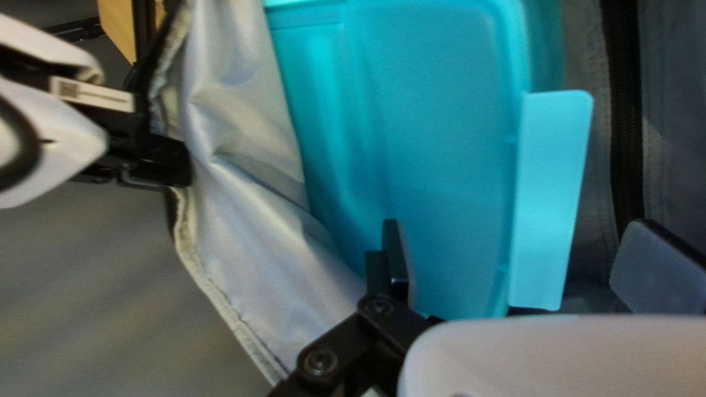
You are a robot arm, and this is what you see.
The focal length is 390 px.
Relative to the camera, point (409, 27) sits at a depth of 16.4 cm.
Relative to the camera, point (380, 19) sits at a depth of 17.1 cm.
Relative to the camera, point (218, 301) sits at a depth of 27.4 cm.
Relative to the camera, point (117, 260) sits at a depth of 71.8 cm.
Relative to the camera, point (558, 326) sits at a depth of 7.9 cm.
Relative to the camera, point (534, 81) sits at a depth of 15.2 cm.
